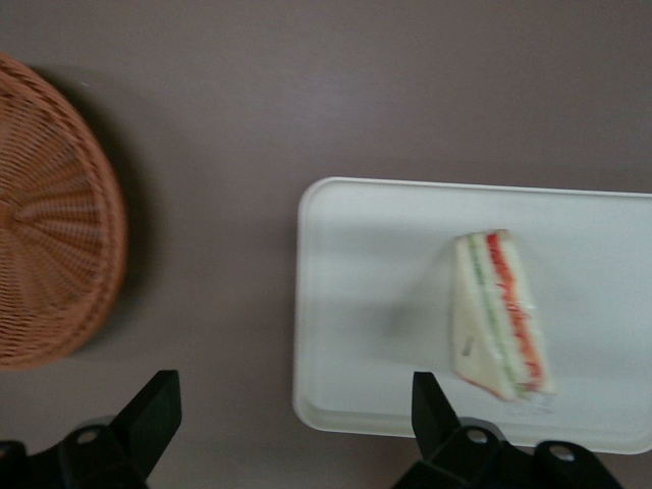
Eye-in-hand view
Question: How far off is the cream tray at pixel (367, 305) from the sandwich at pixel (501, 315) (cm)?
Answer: Best guess: 12.8 cm.

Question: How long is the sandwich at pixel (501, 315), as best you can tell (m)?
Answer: I'd put the sandwich at pixel (501, 315) at 0.144 m.

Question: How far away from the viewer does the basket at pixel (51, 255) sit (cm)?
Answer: Estimated at 38.9 cm.

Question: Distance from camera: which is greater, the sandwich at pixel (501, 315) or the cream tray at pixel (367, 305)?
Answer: The cream tray is farther.

